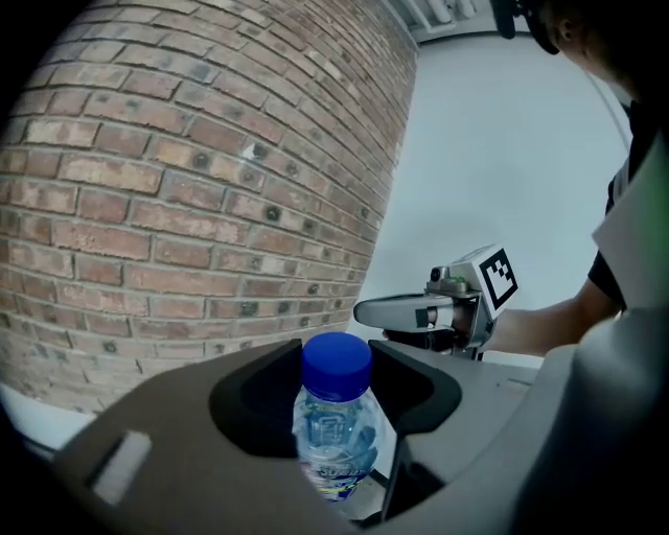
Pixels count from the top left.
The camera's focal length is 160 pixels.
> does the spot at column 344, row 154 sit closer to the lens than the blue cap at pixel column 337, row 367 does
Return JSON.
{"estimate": false}
